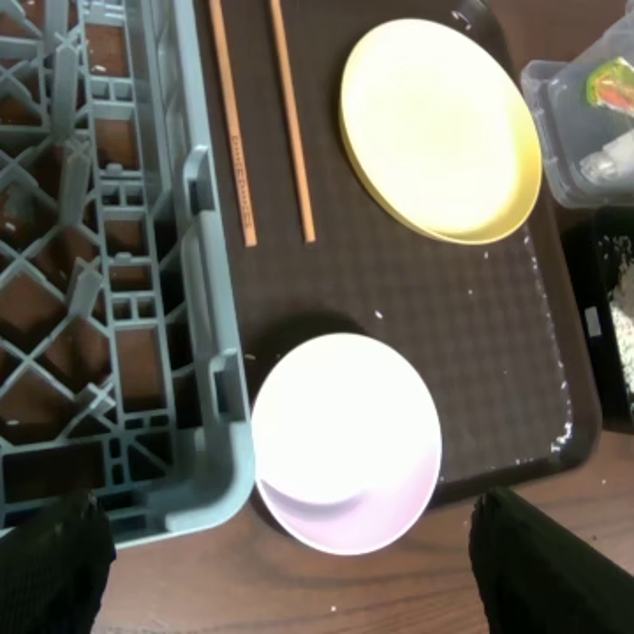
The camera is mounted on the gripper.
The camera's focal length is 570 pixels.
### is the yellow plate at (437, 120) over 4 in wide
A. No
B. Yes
B. Yes

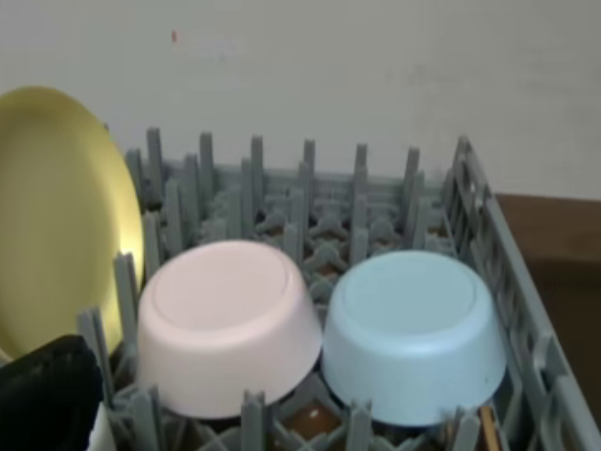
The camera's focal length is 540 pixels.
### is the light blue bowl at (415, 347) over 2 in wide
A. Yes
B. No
A. Yes

